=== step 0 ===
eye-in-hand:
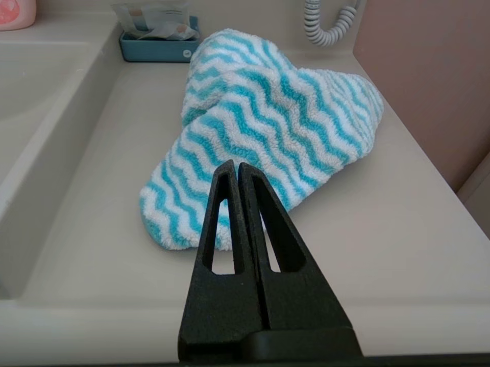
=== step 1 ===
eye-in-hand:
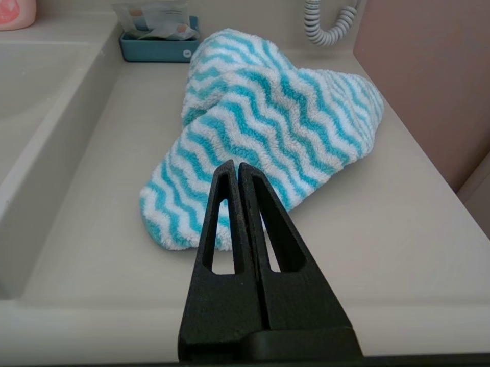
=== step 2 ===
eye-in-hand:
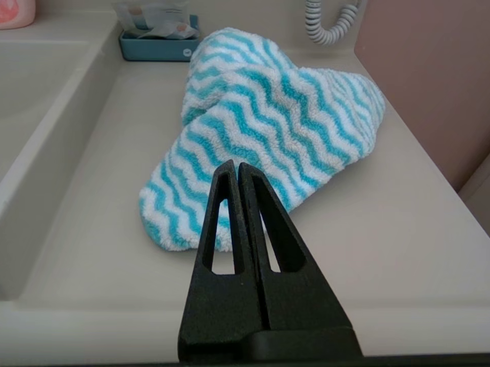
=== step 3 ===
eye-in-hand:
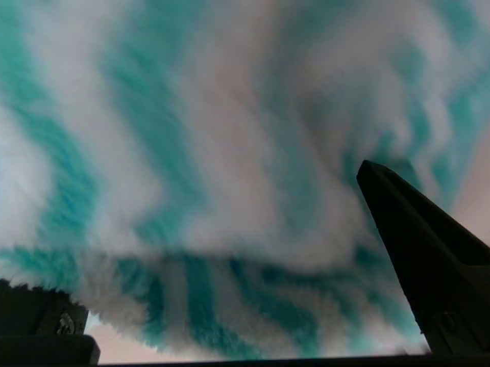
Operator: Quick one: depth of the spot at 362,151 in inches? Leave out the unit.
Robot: 4.8
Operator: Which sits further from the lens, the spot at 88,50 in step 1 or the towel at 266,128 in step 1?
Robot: spot at 88,50 in step 1
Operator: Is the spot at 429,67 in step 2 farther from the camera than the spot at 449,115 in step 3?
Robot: Yes.
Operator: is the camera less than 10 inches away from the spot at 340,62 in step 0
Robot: No.
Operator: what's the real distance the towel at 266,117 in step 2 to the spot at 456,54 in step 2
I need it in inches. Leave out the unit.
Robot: 17.8
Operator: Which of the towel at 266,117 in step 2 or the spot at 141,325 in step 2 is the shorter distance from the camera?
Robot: spot at 141,325 in step 2
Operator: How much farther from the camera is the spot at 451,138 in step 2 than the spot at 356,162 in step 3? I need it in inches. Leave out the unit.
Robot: 20.9
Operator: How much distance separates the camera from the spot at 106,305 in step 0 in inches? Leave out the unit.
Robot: 9.0
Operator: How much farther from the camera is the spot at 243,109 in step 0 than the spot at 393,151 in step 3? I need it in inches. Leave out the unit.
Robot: 4.5
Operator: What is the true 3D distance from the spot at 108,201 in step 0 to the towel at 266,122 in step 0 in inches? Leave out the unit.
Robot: 6.3
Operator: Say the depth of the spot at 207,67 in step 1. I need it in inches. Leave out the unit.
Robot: 10.8
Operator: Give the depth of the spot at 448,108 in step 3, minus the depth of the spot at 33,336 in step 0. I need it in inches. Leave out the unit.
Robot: -3.1
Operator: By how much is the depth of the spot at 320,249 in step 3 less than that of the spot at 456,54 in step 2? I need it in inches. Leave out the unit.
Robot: 16.4
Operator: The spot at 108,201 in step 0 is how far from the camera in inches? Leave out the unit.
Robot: 11.5
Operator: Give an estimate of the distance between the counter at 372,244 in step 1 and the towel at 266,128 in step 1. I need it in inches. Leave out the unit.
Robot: 5.1
